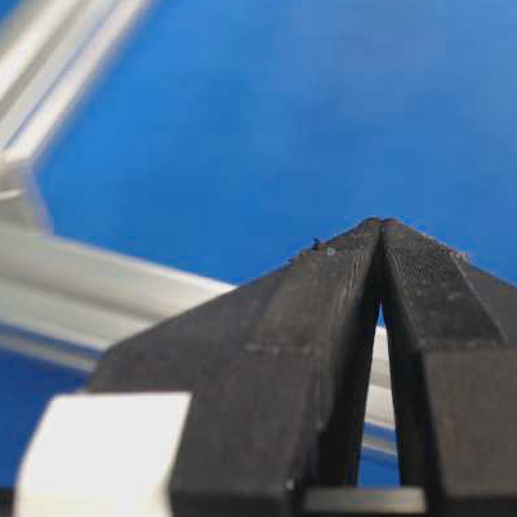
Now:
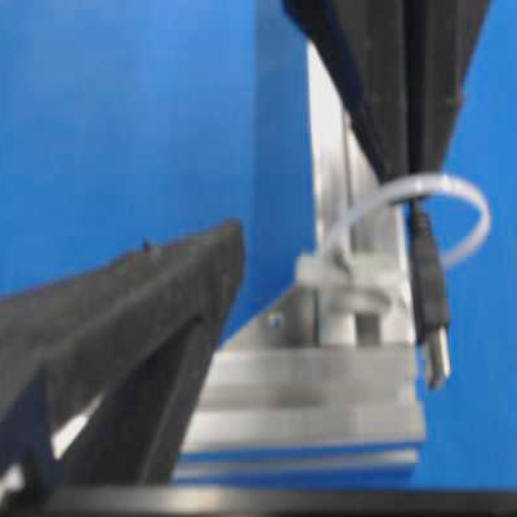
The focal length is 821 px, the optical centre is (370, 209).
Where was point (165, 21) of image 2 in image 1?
out of view
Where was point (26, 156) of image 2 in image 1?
[411, 130]
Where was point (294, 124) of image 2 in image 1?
out of view
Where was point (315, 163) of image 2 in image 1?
out of view
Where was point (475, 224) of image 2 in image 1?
out of view
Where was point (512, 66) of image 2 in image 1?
out of view
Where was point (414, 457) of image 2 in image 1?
out of view
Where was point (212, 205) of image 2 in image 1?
out of view
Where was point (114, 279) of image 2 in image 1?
on the gripper
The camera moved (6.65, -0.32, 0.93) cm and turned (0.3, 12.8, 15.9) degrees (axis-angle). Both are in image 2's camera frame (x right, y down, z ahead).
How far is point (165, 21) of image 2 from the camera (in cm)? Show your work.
Match in image 1: out of view, so can't triangulate
Depth ≈ 36.0 cm
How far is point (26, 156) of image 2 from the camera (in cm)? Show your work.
Match in image 1: (411, 130)
Lens distortion: small
Without the rotation = (411, 130) rotated by (-0.3, -12.8, -15.9) degrees = (205, 150)
Shift in x = 205 - 26 = 179 px
Pixels from centre = 205 - 370 = -165 px
Depth = (focal length · move right - pixels from centre · move ahead) / shift = (821 · 6.65 - (-165) · 0.93) / 179 = (5459.65 - (-153.45)) / 179 = 5613.1 / 179 = 31.4 cm
